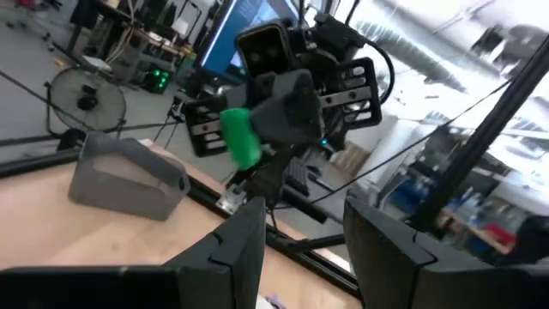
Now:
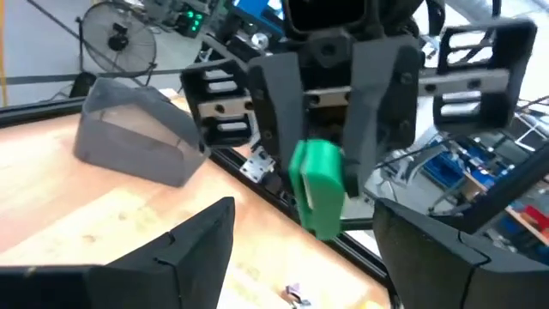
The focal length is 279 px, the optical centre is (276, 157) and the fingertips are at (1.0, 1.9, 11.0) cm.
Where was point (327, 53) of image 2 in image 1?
[265, 86]
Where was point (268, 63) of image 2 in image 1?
[230, 95]
